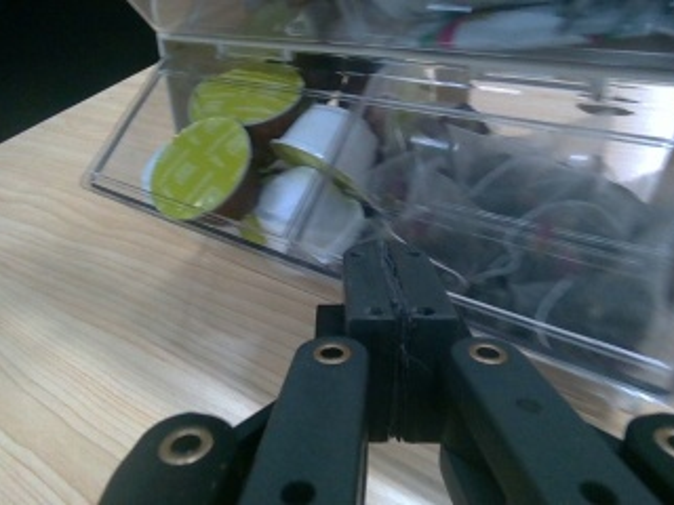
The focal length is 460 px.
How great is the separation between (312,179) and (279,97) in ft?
0.154

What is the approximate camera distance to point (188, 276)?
291 mm

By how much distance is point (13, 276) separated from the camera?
318mm

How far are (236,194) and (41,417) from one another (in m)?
0.153

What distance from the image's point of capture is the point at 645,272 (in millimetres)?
150

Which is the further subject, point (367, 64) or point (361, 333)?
point (367, 64)

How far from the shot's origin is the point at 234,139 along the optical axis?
0.204 m

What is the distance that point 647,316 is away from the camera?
14.4 centimetres

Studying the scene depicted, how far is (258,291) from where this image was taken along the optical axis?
0.272 m

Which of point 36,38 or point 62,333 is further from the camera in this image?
point 36,38

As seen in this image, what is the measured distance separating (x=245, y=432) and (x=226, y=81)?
21.0 cm

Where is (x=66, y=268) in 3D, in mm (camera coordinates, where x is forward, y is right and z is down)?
(316, -187, 11)

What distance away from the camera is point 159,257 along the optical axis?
0.310m

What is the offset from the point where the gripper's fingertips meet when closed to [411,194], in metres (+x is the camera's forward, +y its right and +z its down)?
(0.083, 0.022, -0.033)

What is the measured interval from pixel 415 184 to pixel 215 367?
5.38 inches

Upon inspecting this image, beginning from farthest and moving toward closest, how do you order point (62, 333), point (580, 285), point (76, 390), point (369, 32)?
point (62, 333), point (76, 390), point (369, 32), point (580, 285)

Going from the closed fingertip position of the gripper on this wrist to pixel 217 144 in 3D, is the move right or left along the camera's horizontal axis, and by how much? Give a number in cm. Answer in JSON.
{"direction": "left", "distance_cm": 6.4}

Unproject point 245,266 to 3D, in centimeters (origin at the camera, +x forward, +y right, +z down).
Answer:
(29.1, -5.8, 0.9)

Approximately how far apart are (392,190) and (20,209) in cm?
34.6

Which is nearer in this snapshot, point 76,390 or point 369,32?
point 369,32

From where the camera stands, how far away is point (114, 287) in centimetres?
29.3

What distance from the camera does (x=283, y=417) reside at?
0.192ft

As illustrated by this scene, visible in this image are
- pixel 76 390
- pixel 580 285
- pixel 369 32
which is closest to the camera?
pixel 580 285

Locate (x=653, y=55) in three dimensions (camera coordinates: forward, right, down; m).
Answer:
(0.130, 0.092, -0.057)

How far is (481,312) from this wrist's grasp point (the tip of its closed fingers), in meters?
0.059

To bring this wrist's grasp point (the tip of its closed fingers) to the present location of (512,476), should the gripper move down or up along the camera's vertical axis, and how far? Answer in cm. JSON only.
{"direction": "down", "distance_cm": 1.7}

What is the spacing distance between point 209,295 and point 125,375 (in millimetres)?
63
